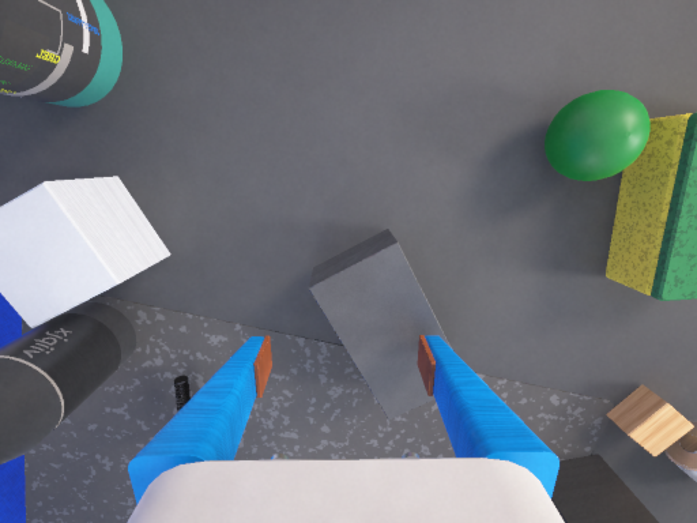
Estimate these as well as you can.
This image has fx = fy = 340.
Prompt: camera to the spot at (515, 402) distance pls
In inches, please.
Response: Roughly 8.8 in.

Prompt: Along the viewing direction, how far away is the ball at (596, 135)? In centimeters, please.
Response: Roughly 14.3 cm.

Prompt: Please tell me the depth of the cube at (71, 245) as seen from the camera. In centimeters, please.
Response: Roughly 14.0 cm.

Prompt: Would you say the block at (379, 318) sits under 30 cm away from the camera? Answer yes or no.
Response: Yes.

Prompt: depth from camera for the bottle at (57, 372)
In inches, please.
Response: Roughly 5.9 in.

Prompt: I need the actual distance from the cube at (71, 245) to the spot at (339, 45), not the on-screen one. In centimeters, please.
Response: Roughly 14.9 cm.

